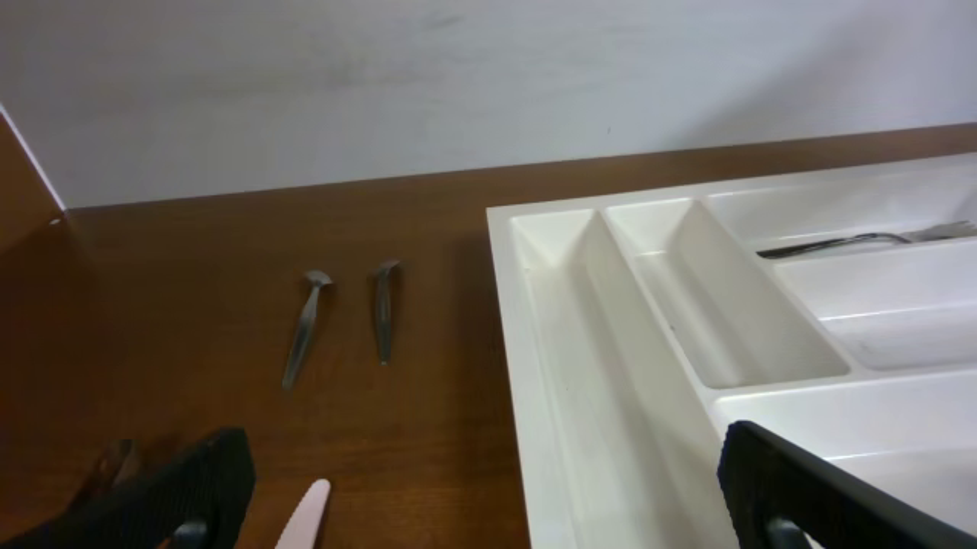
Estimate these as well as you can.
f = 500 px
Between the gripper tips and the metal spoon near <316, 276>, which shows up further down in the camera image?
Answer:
In the camera image, the gripper tips appear further down.
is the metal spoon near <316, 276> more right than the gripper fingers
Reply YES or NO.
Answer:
NO
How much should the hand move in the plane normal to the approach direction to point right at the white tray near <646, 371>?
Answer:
The gripper should go 3.9 inches right and 4.7 inches down.
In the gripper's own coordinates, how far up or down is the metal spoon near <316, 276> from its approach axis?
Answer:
You'd move 4.8 inches down.
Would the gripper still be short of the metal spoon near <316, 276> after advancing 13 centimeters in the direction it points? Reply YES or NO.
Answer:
YES
